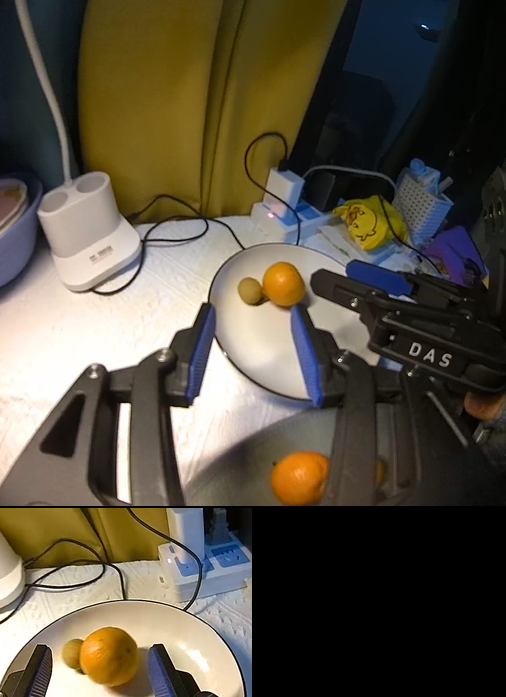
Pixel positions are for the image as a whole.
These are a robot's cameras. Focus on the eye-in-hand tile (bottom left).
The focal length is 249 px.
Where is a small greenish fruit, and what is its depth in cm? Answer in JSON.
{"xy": [73, 653], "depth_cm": 19.2}
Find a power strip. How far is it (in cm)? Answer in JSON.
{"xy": [216, 567], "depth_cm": 22.5}
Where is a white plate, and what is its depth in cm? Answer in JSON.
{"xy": [204, 644], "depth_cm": 17.1}
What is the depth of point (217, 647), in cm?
16.0
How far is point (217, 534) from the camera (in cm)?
24.2
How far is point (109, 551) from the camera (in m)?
0.315
